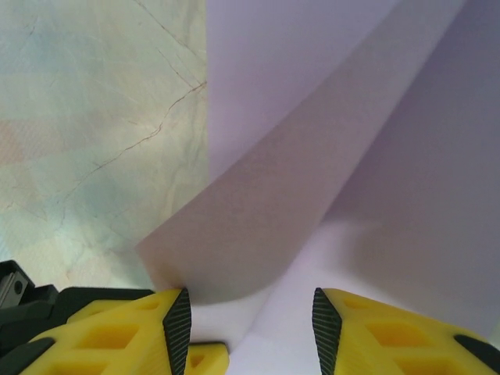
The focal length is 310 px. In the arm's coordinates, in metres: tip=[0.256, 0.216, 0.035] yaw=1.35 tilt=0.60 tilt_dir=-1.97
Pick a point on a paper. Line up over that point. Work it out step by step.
Paper: pixel (312, 156)
Where the gripper would land: (290, 262)
Offset right in the image: about 0.006 m
Offset up in the image: about 0.041 m
Image right, in the arm's axes = (cos(yaw), sin(yaw)) = (cos(1.35), sin(1.35)) = (0.219, 0.976)
Image up, in the arm's axes = (-sin(yaw), cos(yaw)) = (-0.976, 0.219)
Move = offset right * image right + offset up * image up = 0.006 * (0.219, 0.976) + 0.041 * (-0.976, 0.219) = (-0.039, 0.015) m
Goal = tip + move = (0.256, 0.216) + (-0.039, 0.015) = (0.217, 0.231) m
Distance to move = sqrt((-0.039)^2 + 0.015^2) = 0.042 m
Lined up before moving (within 0.02 m)? 0.042 >= 0.02, so no
